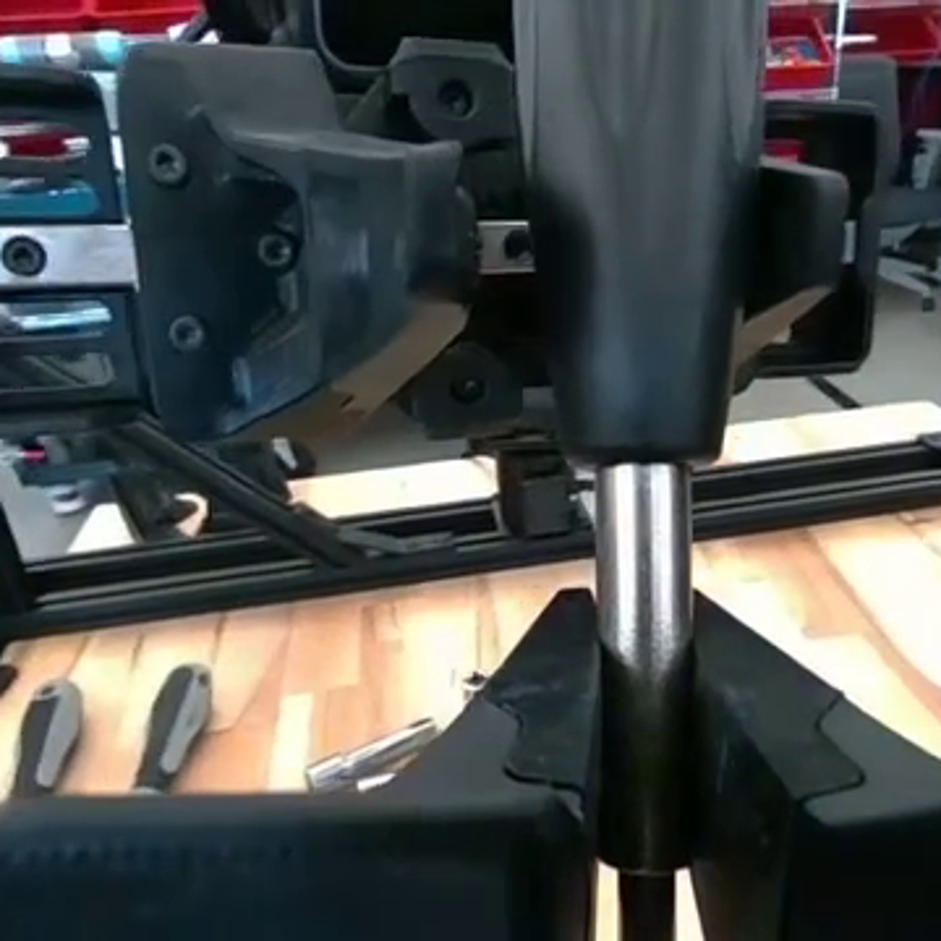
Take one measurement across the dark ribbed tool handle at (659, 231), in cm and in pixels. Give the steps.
Real size ≈ 2.2 cm
Edges: (534, 231), (746, 231)
Apparent size = 746 - 534 = 212 px
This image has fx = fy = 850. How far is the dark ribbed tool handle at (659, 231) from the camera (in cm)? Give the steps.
Depth = focal length · real size / apparent size = 850 · 2.2 / 212 = 8.8 cm
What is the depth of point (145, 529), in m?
0.652
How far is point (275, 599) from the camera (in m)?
0.571
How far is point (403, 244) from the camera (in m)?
0.076
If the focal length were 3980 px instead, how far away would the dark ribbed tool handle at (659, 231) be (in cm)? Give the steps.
Depth = focal length · real size / apparent size = 3980 · 2.2 / 212 = 41.3 cm
